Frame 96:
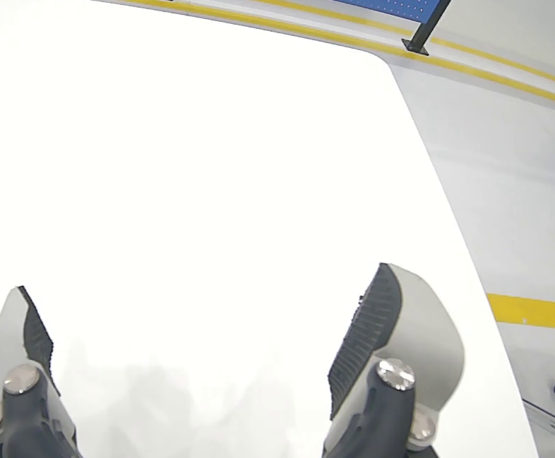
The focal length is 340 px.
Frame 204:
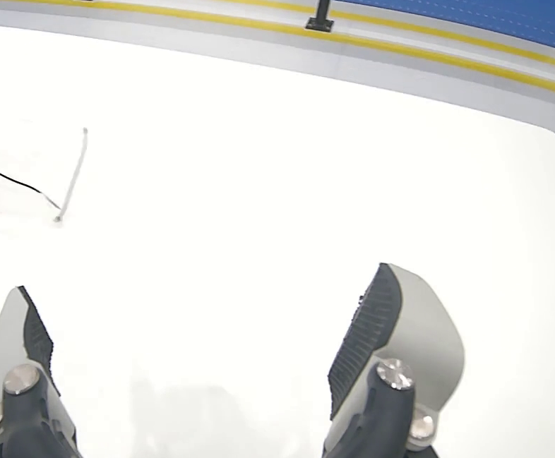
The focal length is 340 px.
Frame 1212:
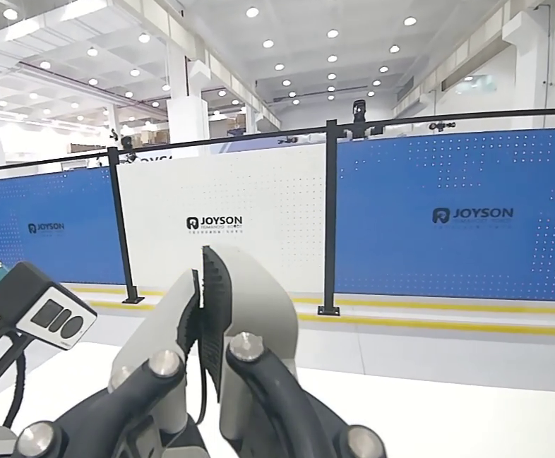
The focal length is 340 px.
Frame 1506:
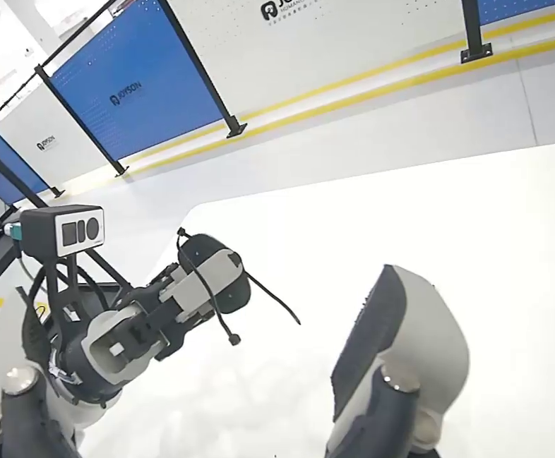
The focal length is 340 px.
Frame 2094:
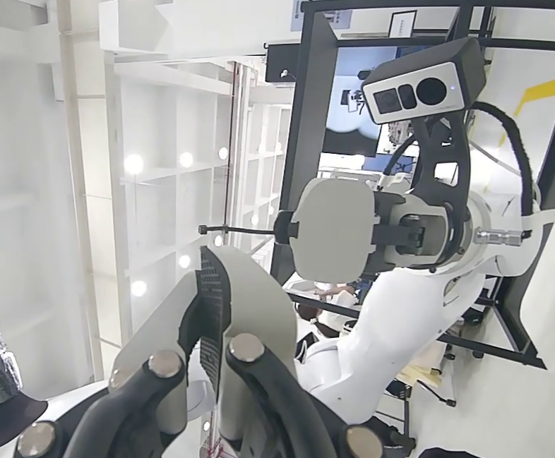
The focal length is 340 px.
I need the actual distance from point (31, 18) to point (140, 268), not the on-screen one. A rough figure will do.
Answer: 271 cm
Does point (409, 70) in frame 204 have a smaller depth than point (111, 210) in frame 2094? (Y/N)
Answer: Y
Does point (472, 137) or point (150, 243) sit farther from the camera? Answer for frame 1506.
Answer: point (150, 243)
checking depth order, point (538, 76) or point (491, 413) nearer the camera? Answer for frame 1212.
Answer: point (491, 413)
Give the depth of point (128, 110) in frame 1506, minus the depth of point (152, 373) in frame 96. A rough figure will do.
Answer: 275 cm
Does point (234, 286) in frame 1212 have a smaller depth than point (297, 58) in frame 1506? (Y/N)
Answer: Y
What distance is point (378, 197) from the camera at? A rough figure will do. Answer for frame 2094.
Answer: 22 cm
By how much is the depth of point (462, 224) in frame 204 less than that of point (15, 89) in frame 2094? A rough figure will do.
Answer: 229 cm
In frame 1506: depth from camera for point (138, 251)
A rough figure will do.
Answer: 222 cm
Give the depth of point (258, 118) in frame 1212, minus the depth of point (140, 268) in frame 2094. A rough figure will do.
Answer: 295 cm
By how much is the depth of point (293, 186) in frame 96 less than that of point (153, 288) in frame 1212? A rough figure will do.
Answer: 225 cm
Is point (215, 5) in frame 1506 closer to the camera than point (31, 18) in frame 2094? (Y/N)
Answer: Y
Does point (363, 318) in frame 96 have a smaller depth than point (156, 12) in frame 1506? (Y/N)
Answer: Y
